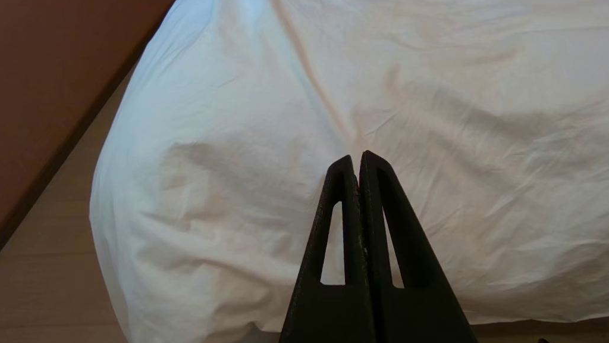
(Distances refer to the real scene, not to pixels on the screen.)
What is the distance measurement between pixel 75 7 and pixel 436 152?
150.8cm

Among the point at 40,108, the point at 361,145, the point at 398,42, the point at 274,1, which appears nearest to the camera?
the point at 361,145

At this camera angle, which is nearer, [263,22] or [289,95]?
[289,95]

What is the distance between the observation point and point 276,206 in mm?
360

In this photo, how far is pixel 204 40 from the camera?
438 mm

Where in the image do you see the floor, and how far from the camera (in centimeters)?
(31, 274), 98.8 centimeters

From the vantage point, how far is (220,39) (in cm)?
43.0

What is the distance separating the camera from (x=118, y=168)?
1.367 feet

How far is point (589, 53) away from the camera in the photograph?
360 mm

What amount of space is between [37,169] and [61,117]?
0.665 feet

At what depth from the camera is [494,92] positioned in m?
0.350

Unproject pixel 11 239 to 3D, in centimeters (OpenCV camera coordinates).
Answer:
(-78.5, 18.2, 107.3)

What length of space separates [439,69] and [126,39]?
167.6 cm

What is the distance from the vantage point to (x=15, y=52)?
115.3cm

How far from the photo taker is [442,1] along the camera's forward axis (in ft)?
1.542

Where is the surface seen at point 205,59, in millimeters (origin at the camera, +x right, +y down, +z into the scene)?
(-102, -117, 418)

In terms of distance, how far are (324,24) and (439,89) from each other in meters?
0.156
